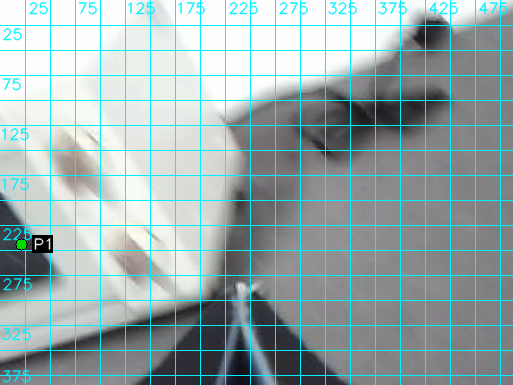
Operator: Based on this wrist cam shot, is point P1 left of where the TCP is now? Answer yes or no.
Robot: Yes.
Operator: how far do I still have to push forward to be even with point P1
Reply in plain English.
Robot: 279 mm.
